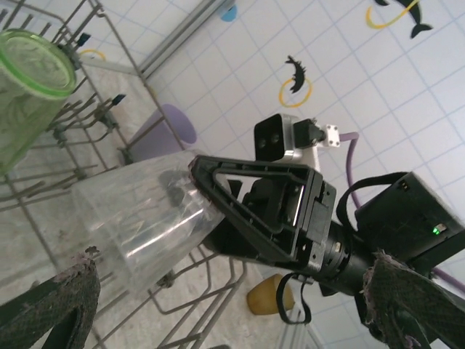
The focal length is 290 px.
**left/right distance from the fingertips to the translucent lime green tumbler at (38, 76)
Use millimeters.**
156 to the left

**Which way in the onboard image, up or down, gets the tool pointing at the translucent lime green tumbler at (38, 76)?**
up

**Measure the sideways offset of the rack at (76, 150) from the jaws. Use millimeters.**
247 to the left

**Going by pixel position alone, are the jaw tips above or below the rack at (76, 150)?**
below

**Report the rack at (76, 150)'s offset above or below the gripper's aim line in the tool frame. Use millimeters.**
97 down

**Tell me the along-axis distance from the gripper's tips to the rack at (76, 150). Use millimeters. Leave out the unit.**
342

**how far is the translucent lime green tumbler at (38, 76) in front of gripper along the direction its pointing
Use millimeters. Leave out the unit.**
165

